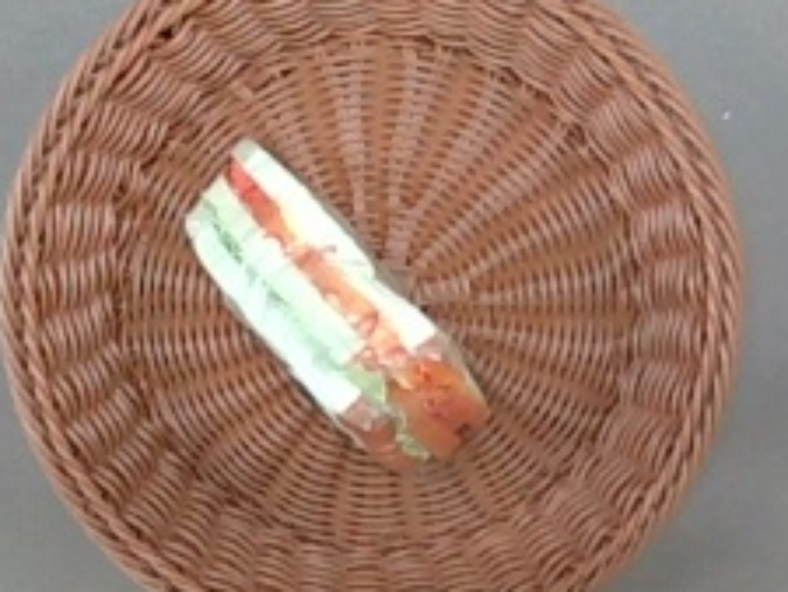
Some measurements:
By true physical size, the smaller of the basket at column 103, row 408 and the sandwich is the sandwich.
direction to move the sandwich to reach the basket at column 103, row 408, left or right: left
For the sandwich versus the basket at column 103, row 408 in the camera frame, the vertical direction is up.
